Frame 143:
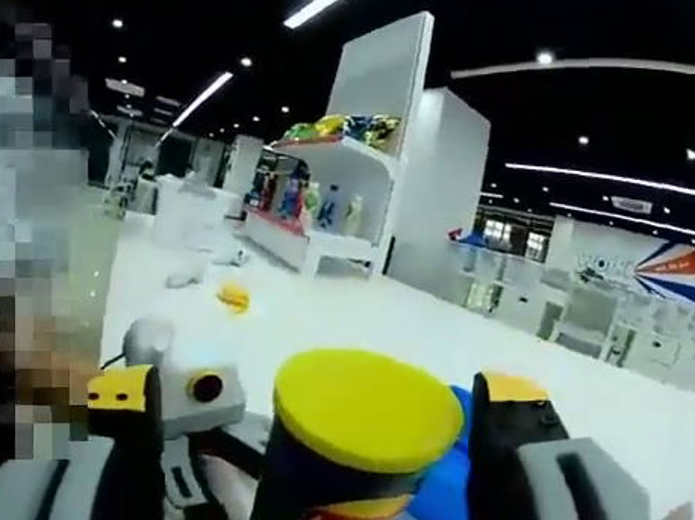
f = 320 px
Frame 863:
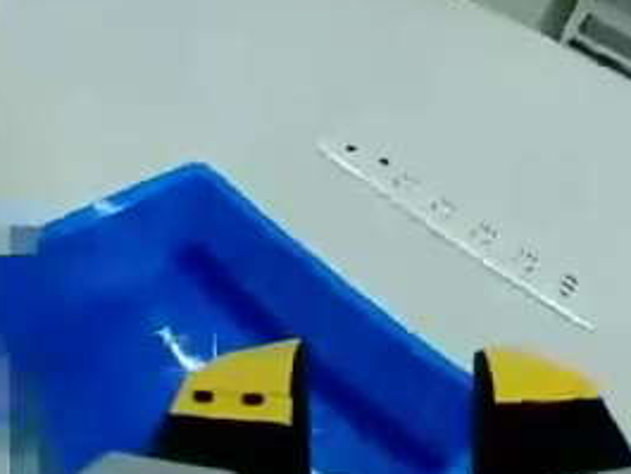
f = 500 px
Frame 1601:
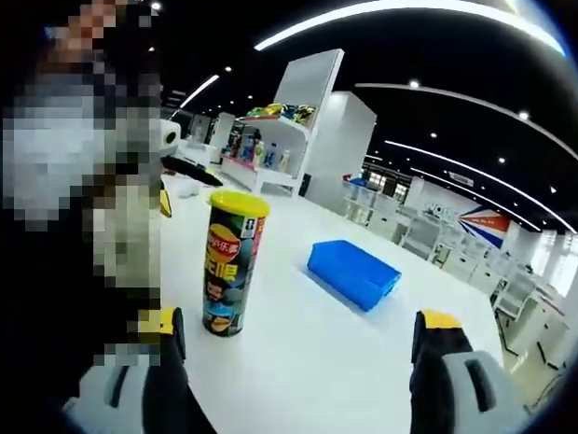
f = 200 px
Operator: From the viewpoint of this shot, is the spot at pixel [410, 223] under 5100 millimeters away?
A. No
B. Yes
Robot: B
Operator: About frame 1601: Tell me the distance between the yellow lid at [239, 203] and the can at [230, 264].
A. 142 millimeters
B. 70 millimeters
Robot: B
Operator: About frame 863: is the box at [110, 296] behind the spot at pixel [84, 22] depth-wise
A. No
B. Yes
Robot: A
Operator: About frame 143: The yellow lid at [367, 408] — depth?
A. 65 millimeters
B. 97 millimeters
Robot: B
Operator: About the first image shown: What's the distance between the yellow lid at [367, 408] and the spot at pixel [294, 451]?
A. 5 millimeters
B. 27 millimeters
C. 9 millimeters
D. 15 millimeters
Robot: B
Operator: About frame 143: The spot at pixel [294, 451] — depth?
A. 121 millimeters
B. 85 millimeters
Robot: B
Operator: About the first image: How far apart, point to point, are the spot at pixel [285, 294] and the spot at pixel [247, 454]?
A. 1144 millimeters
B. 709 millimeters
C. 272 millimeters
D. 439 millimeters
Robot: B
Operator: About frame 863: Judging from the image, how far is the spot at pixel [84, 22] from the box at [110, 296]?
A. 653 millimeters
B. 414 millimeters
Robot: B
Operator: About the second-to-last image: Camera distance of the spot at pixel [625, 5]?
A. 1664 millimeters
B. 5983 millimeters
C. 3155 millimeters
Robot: A
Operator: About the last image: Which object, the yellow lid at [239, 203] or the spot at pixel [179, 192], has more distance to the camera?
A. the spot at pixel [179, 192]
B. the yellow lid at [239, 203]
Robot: A
